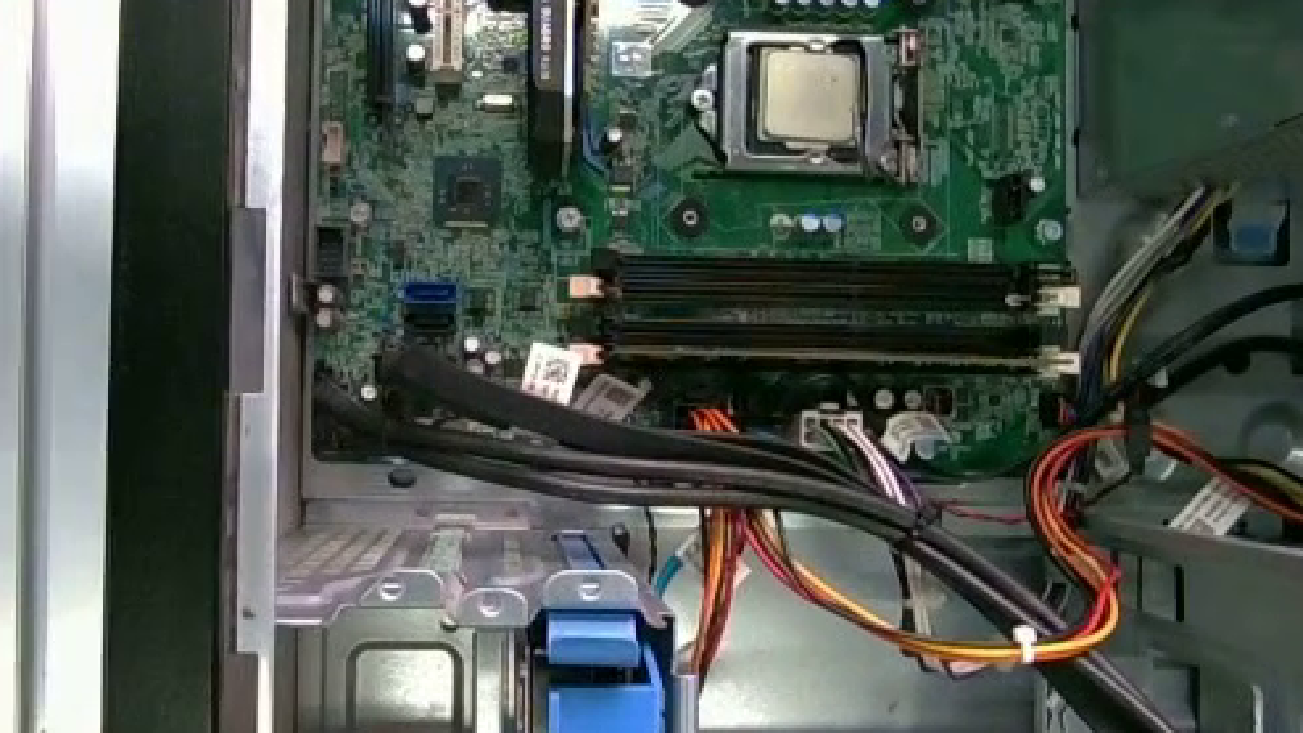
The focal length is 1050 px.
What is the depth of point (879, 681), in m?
0.348
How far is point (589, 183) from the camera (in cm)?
33.3
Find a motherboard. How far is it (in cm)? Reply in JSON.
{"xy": [695, 25], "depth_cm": 33.6}
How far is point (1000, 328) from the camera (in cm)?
32.9
